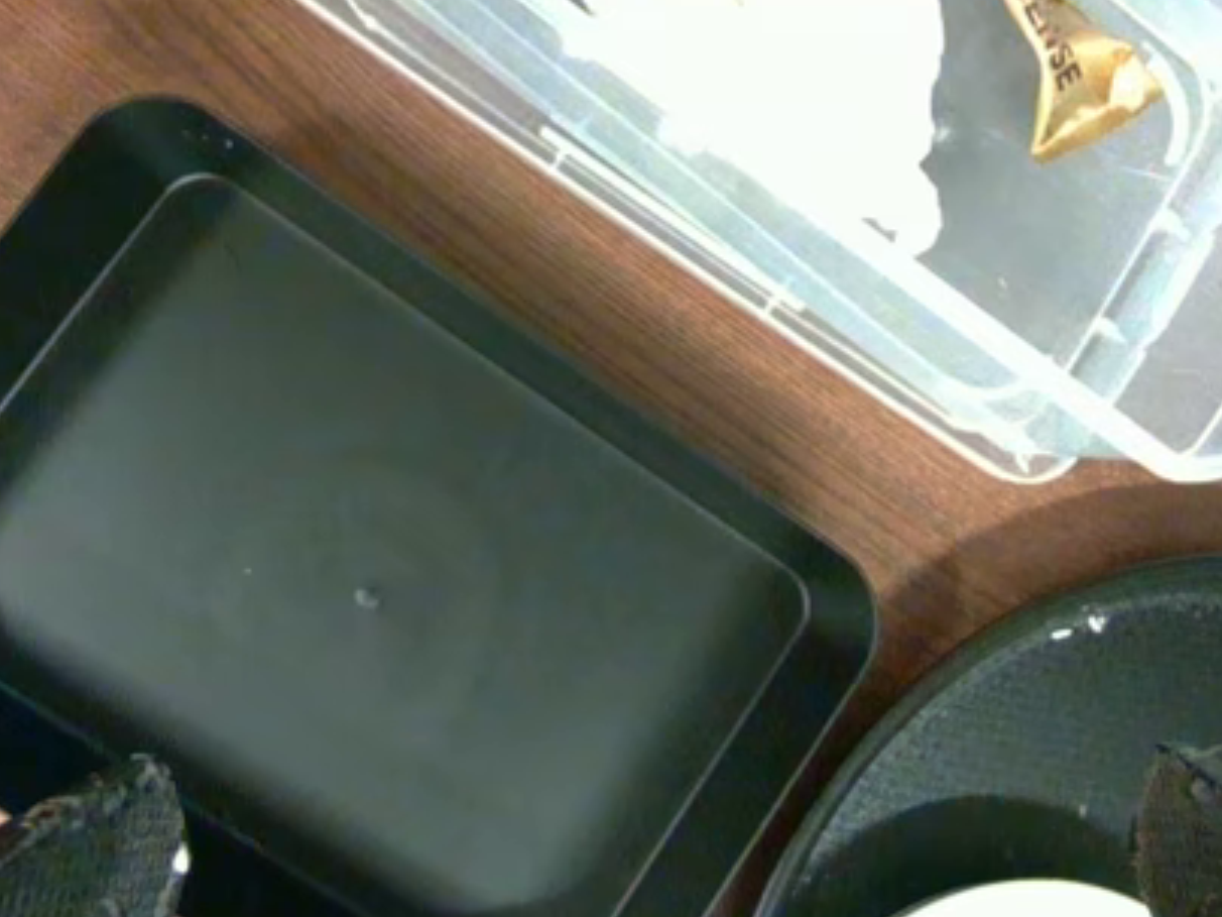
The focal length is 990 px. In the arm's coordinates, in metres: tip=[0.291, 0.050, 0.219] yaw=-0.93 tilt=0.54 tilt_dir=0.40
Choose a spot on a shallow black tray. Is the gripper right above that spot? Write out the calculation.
Shallow black tray: at (303, 516)
Spot straight below the gripper: (563, 605)
Gap right in the picture ~ -0.082 m
Gap up in the picture ~ 0.027 m
Picture right, in the arm's axes = (cos(yaw), sin(yaw)) = (cos(-0.93), sin(-0.93)) = (0.598, -0.802)
Picture up, in the arm's axes = (-sin(yaw), cos(yaw)) = (0.802, 0.598)
Move = gap right * picture right + gap up * picture up = -0.082 * (0.598, -0.802) + 0.027 * (0.802, 0.598) = (-0.027, 0.082) m
New position = tip + move = (0.291, 0.050) + (-0.027, 0.082) = (0.264, 0.132) m
Distance to move = sqrt((-0.027)**2 + 0.082**2) = 0.086 m
Lined up (within 0.02 m)? 0.086 >= 0.02, so no
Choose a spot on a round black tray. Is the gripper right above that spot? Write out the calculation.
Round black tray: at (1060, 727)
Spot straight below the gripper: (563, 605)
Gap right in the picture ~ 0.176 m
Gap up in the picture ~ -0.044 m
Picture right, in the arm's axes = (cos(yaw), sin(yaw)) = (cos(-0.93), sin(-0.93)) = (0.598, -0.802)
Picture up, in the arm's axes = (-sin(yaw), cos(yaw)) = (0.802, 0.598)
Move = gap right * picture right + gap up * picture up = 0.176 * (0.598, -0.802) + (-0.044) * (0.802, 0.598) = (0.070, -0.167) m
New position = tip + move = (0.291, 0.050) + (0.070, -0.167) = (0.361, -0.117) m
Distance to move = sqrt(0.070**2 + (-0.167)**2) = 0.181 m
Lined up (within 0.02 m)? 0.181 >= 0.02, so no
